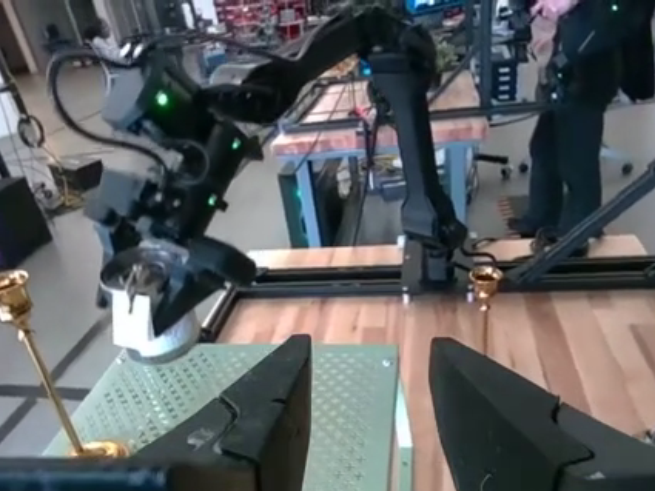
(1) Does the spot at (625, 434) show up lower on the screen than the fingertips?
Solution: yes
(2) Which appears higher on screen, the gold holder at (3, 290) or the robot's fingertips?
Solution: the gold holder at (3, 290)
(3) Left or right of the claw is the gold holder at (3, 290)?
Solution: left
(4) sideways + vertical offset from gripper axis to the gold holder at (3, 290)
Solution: 0.224 m to the left, then 0.062 m down
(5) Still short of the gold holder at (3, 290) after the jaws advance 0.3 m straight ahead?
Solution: no
